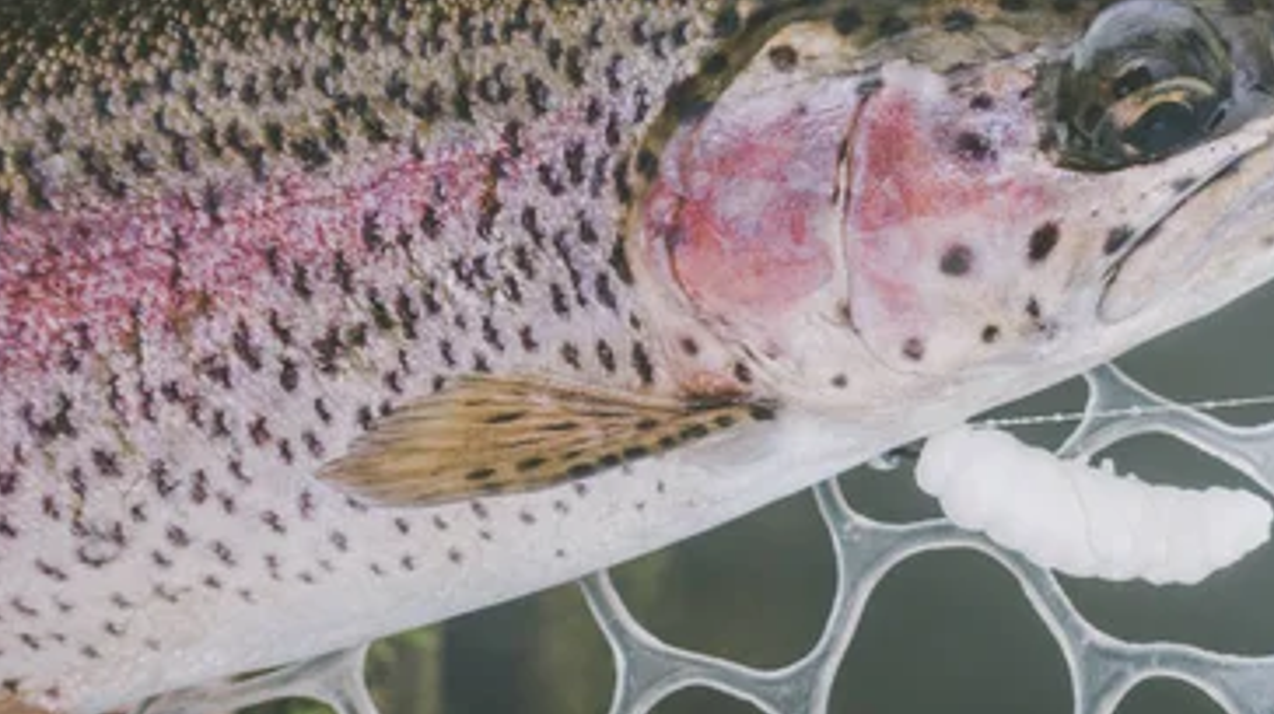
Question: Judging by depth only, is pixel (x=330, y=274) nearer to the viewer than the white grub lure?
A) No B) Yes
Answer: B) Yes

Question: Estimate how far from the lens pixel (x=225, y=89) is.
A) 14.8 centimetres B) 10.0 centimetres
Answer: A) 14.8 centimetres

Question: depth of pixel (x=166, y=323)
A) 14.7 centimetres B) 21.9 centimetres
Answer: A) 14.7 centimetres

